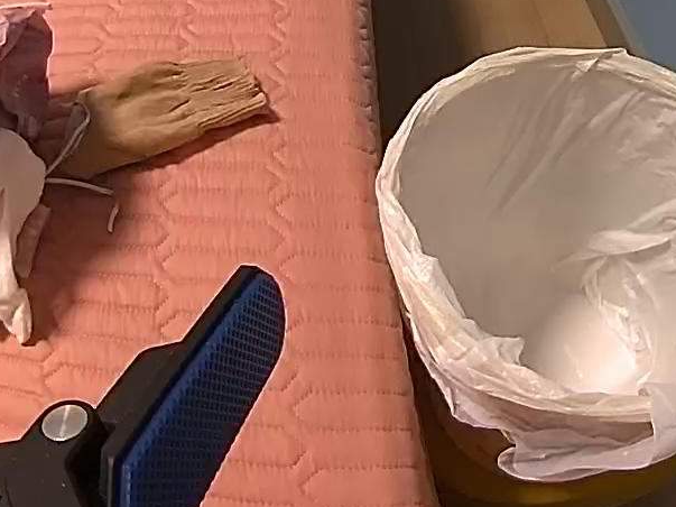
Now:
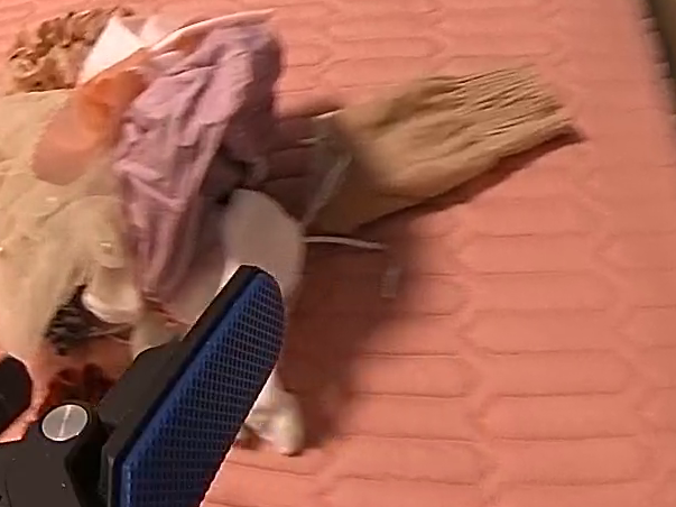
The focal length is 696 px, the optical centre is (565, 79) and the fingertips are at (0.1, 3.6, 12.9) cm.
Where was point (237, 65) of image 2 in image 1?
out of view
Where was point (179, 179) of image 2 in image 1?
out of view
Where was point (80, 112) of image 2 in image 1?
out of view
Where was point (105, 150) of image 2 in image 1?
out of view
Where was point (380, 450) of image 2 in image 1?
[89, 346]
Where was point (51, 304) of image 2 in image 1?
out of view
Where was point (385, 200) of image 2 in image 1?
[115, 154]
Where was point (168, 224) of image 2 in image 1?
out of view
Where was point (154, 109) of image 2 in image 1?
out of view
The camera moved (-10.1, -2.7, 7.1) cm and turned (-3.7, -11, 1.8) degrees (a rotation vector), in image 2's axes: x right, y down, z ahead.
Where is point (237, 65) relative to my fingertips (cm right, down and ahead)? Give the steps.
Match in image 1: out of view, so can't triangulate
Depth ≈ 21.1 cm
Right of the camera ≈ -10.8 cm
Down from the camera ≈ -0.5 cm
Offset = (right, down, depth) - fingertips = (-10.8, -0.5, 21.1) - (0.1, 3.6, 12.9) = (-10.9, -4.1, 8.2) cm
Would the fingertips close on that exact spot? no
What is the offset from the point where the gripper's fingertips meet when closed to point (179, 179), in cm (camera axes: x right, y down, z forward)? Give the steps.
Match in image 1: out of view, so can't triangulate
Depth ≈ 19.3 cm
Right of the camera ≈ -12.1 cm
Down from the camera ≈ 3.1 cm
Offset = (right, down, depth) - fingertips = (-12.1, 3.1, 19.3) - (0.1, 3.6, 12.9) = (-12.2, -0.5, 6.4) cm
Would the fingertips close on that exact spot? no
